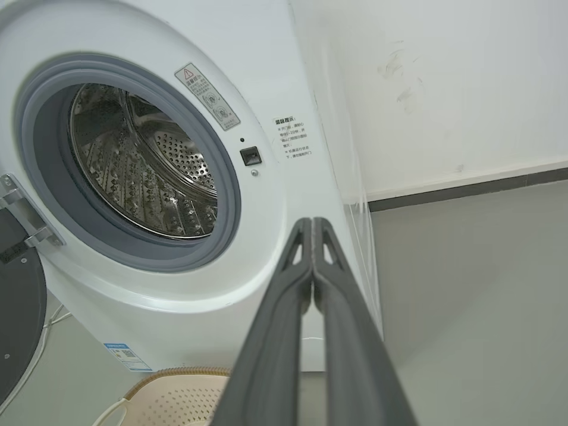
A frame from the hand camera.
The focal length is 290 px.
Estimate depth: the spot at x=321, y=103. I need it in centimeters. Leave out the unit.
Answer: 32.9
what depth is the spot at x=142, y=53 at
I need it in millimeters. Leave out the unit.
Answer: 330
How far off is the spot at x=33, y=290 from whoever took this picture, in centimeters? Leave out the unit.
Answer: 50.4
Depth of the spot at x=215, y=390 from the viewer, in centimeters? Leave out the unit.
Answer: 53.2
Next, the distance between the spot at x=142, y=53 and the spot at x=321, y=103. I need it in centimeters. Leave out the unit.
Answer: 20.4
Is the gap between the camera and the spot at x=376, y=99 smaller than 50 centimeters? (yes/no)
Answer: No.
